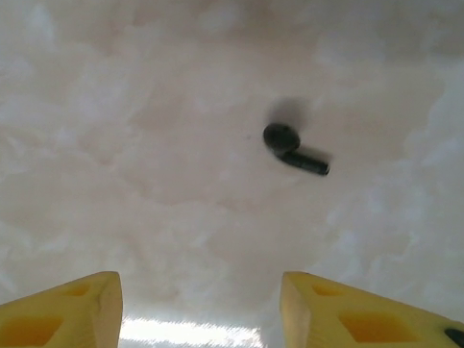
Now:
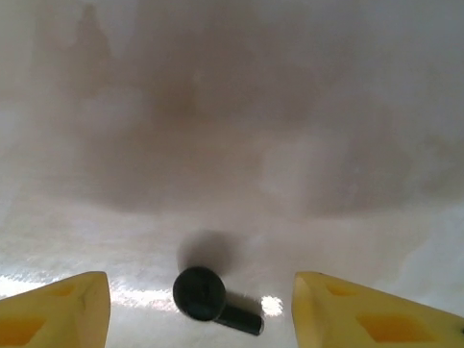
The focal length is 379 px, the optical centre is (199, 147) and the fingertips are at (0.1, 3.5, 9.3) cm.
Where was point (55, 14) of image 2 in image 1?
out of view
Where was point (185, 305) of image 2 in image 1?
[269, 143]
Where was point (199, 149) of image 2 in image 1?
[274, 38]
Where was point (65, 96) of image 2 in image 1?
[188, 12]
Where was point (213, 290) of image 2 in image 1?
[291, 131]
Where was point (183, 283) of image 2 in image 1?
[269, 129]
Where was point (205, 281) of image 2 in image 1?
[285, 126]
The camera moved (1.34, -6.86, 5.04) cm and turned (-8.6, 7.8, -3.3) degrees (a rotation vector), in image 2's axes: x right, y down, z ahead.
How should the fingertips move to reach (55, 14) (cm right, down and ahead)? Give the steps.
In image 1: out of view, so can't triangulate
Estimated depth ~ 9.3 cm
Right of the camera = (x - centre x) * depth / focal length = (55 - 199) * 9.3 / 379 = -3.5 cm
Down from the camera = (y - centre y) * depth / focal length = (14 - 147) * 9.3 / 379 = -3.3 cm
Offset = (right, down, depth) - fingertips = (-3.5, -3.3, 9.3) - (0.1, 3.5, 9.3) = (-3.6, -6.8, 0.0) cm
Would the fingertips close on that exact spot? no
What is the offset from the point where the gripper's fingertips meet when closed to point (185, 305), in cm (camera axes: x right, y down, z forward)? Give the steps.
In image 1: (269, 143)
Lens distortion: small
With the camera's turn undone = (269, 143) rotated by (8.6, -7.8, 3.3) degrees = (219, 89)
Shift in y = 89 - 305 = -216 px
Pixels from centre = 89 - 147 = -58 px
Depth = (focal length * move down - pixels from centre * move ahead) / shift = (379 * (-6.86) - (-58) * 5.04) / (-216) = (-2599.94 - (-292.32)) / (-216) = -2307.62 / (-216) = 10.7 cm
Right of the camera = (x - centre x) * depth / focal length = (185 - 199) * 10.7 / 379 = -0.4 cm
Down from the camera = (y - centre y) * depth / focal length = (305 - 147) * 10.7 / 379 = 4.5 cm
Offset = (right, down, depth) - fingertips = (-0.4, 4.5, 10.7) - (0.1, 3.5, 9.3) = (-0.5, 1.0, 1.4) cm
Would the fingertips close on that exact spot? maybe
